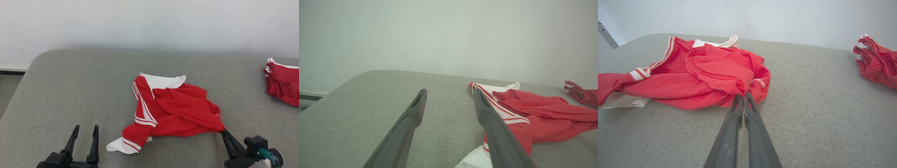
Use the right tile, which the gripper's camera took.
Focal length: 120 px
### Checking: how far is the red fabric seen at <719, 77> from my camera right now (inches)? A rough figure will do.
Approximately 6in.

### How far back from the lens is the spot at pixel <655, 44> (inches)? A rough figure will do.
Approximately 15in.

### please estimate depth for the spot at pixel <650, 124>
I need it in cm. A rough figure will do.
Approximately 17cm.

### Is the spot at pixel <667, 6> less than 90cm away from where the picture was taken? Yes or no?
Yes.

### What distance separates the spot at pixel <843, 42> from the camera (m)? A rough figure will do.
Approximately 0.44m.

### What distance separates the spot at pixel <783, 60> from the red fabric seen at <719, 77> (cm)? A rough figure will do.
Approximately 18cm.

